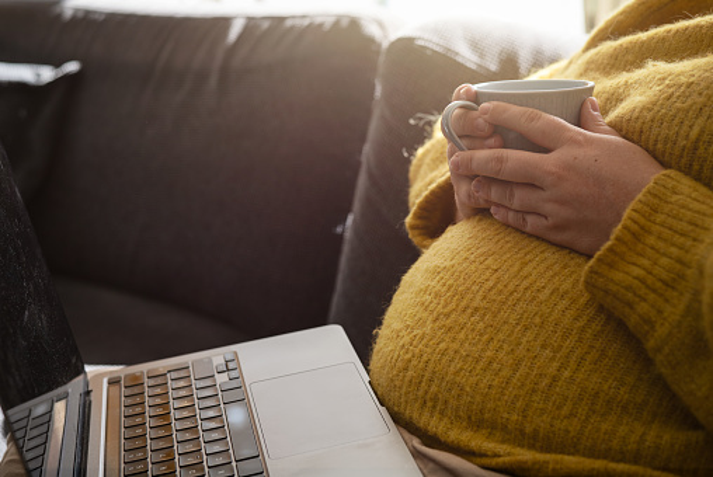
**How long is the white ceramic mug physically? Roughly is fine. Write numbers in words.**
Thirteen centimetres.

